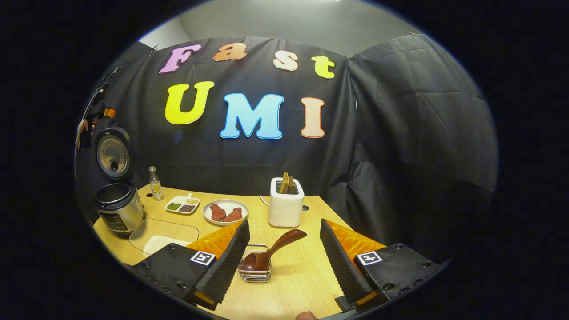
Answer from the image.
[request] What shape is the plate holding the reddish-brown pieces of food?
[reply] Round.
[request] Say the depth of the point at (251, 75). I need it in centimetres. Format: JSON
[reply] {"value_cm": 72.4}
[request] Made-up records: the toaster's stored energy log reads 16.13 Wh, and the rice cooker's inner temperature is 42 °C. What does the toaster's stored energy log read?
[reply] The toaster's energy log reads 16.13 Wh.
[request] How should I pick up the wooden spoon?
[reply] Grip it by its handle.
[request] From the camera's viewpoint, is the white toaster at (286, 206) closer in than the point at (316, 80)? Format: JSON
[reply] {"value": true}
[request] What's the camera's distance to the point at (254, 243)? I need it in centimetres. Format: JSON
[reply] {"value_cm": 38.1}
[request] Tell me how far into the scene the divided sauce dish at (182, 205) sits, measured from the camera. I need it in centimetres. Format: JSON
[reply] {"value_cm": 50.8}
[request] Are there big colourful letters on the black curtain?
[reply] Yes, there are.
